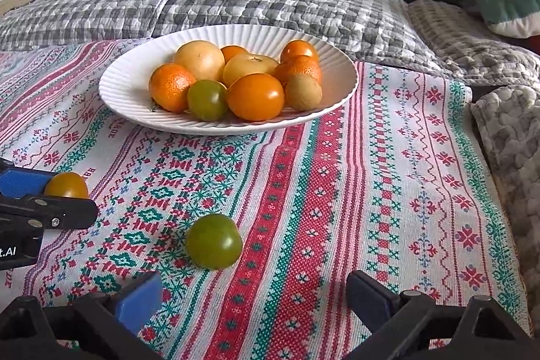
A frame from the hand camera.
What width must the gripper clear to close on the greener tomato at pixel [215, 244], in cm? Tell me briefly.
Just about 2.7 centimeters.

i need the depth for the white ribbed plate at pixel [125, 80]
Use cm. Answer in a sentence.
The white ribbed plate at pixel [125, 80] sits about 24.9 centimeters away.

